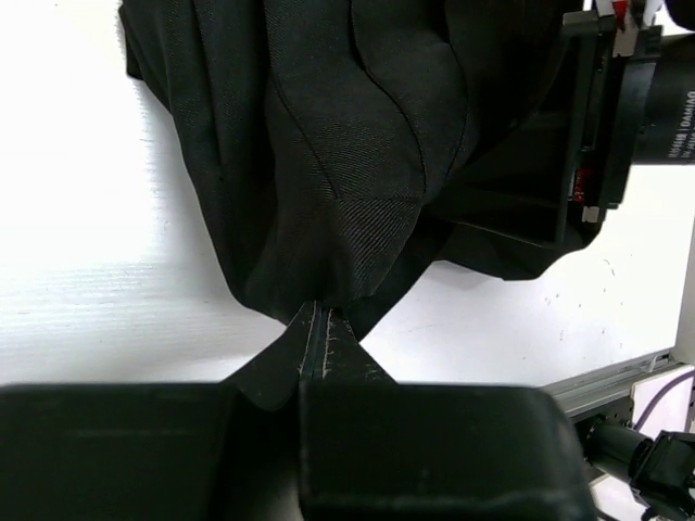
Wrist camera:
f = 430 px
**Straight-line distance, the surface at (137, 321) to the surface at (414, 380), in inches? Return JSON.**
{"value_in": 9.3}

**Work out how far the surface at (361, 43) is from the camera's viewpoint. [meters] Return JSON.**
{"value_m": 0.183}

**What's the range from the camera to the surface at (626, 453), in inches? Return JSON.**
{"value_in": 19.5}

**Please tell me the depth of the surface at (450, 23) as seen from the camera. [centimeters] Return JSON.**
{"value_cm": 18.5}

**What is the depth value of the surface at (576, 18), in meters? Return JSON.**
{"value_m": 0.152}

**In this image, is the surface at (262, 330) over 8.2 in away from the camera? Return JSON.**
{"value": true}

